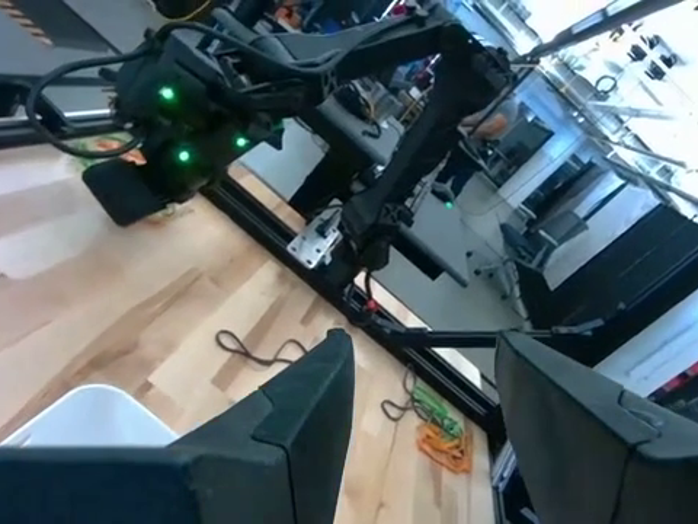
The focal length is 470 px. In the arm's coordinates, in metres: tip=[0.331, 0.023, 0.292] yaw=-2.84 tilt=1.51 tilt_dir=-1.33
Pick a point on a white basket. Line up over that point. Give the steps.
White basket: at (96, 417)
Spot straight below the gripper: below the picture
Gap right in the picture ≈ -0.047 m
Gap up in the picture ≈ 0.135 m
Picture right, in the arm's axes = (cos(yaw), sin(yaw)) = (cos(-2.84), sin(-2.84)) = (-0.955, -0.297)
Picture up, in the arm's axes = (-sin(yaw), cos(yaw)) = (0.297, -0.955)
Move = gap right · picture right + gap up · picture up = -0.047 · (-0.955, -0.297) + 0.135 · (0.297, -0.955) = (0.085, -0.115) m
New position = tip + move = (0.331, 0.023) + (0.085, -0.115) = (0.416, -0.092) m
Length of the move = √(0.085² + (-0.115)²) = 0.143 m
Already lined up (within 0.02 m)? 0.143 ≥ 0.02, so no
